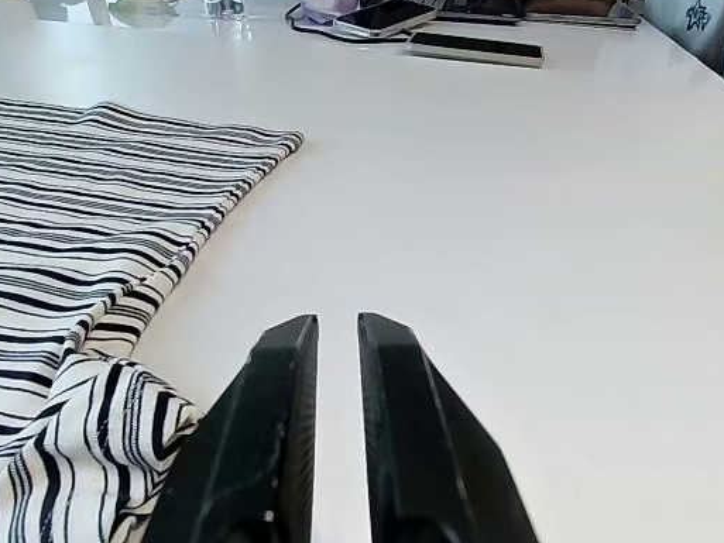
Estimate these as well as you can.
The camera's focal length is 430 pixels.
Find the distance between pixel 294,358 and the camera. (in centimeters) 7.5 cm
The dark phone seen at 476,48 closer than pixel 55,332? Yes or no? no
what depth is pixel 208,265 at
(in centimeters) 21.6 cm
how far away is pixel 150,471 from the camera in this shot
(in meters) 0.121 m
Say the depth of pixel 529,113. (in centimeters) 40.3 cm
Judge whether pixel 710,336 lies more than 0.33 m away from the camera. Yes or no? no
